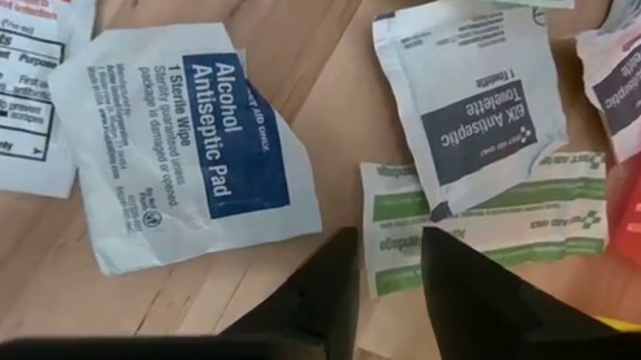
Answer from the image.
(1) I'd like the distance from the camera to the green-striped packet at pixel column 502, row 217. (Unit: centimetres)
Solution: about 12.1 centimetres
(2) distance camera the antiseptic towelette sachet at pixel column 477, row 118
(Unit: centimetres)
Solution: about 11.3 centimetres
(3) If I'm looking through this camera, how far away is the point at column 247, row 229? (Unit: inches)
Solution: about 3.8 inches
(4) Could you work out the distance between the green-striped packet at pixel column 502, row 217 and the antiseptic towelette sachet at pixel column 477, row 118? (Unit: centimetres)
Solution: about 3.1 centimetres
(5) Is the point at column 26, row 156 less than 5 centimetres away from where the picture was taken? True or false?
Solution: false
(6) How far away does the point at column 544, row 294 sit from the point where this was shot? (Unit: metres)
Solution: about 0.066 metres
